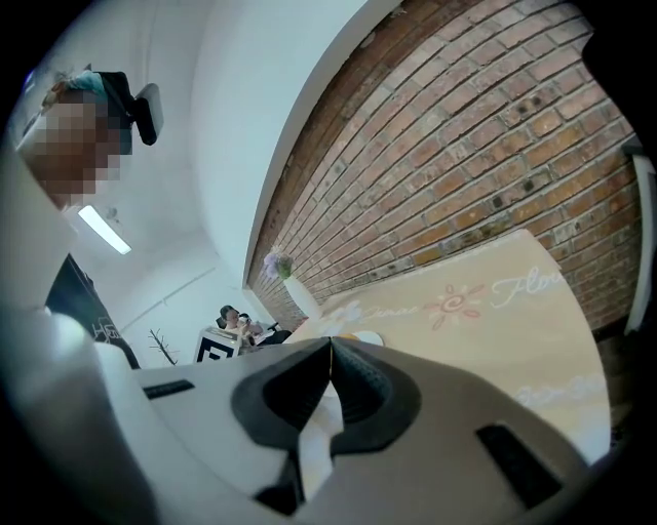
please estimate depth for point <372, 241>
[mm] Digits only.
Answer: 657
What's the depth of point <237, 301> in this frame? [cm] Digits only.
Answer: 301.3
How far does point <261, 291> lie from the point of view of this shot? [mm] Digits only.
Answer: 2525
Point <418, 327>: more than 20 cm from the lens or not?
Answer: Yes.
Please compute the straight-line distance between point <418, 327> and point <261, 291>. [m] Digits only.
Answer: 2.674
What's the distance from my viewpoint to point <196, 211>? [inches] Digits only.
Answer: 99.7
